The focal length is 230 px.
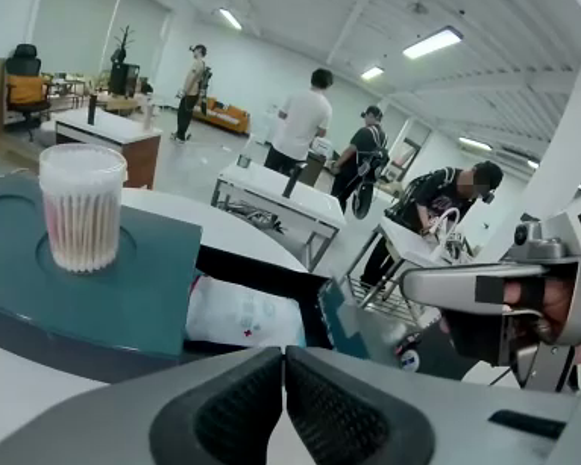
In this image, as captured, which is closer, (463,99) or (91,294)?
(91,294)

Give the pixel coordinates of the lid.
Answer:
[26, 293]

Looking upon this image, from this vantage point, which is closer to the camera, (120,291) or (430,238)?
(120,291)

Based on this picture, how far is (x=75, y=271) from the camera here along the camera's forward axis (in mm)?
140

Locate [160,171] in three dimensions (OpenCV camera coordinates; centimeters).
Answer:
(-164.8, -77.8, 262.7)

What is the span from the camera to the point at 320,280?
0.33 m

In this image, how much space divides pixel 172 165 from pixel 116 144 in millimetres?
2025

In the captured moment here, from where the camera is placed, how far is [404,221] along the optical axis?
1794 millimetres

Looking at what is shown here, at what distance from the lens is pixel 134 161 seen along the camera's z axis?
119.2 centimetres

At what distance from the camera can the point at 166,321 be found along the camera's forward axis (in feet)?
0.49

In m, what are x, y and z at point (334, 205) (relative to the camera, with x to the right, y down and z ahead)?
(0.281, -0.175, 1.452)

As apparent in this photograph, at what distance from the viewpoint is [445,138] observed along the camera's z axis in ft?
16.81

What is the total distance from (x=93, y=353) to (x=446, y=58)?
14.900ft

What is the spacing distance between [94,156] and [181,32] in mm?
7238

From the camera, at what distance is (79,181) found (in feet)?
0.37

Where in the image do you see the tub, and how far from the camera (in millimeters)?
(81,206), 121 millimeters

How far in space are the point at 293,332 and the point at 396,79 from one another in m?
6.40

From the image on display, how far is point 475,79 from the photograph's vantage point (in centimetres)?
267.3

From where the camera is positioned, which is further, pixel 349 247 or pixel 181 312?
pixel 349 247
